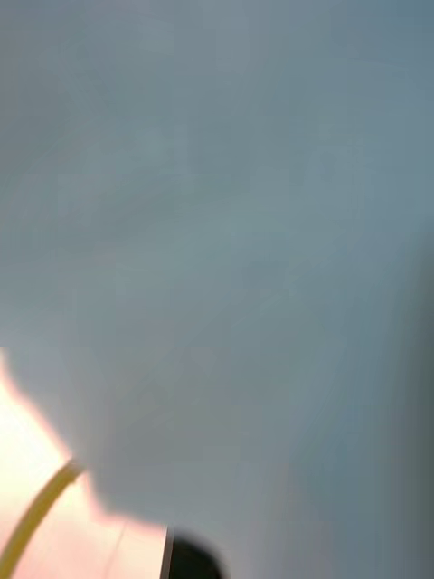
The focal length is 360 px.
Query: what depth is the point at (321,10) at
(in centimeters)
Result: 25.8 cm
